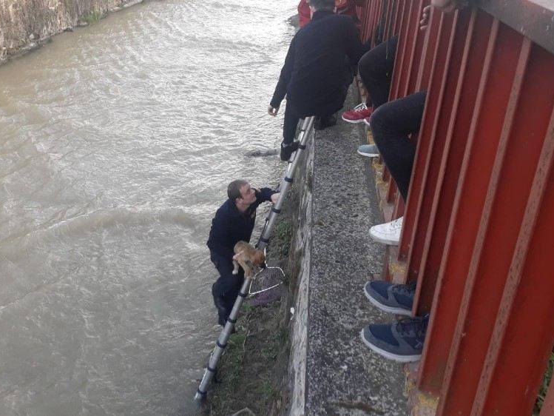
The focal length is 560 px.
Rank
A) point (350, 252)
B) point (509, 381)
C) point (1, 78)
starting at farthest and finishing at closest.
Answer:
point (1, 78) > point (350, 252) > point (509, 381)

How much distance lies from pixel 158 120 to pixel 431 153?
8.12m

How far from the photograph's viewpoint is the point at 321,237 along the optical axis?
3.30 m

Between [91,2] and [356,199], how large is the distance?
14.3m

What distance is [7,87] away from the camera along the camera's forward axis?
10.9 m

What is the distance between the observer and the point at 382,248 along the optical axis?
320 centimetres

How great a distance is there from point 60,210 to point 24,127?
112 inches

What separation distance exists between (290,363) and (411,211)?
41.4 inches

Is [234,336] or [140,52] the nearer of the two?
[234,336]

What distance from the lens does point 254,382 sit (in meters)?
4.02

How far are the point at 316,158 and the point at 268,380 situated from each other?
1670 mm

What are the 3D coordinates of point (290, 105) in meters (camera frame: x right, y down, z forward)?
(0.12, -0.94, 5.20)

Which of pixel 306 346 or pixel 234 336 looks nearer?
pixel 306 346

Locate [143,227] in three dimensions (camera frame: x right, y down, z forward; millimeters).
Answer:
(-1656, 242, 6919)

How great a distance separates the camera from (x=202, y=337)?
517cm

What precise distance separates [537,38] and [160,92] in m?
10.3

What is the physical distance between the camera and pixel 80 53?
12999 millimetres

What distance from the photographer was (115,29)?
15.2m

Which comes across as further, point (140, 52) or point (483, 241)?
point (140, 52)

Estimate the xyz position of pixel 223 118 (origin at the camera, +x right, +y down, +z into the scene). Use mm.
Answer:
(-951, -1580, 9889)

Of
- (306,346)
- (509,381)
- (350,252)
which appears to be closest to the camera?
(509,381)

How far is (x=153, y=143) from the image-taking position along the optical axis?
8.98 meters

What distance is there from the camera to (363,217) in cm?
349
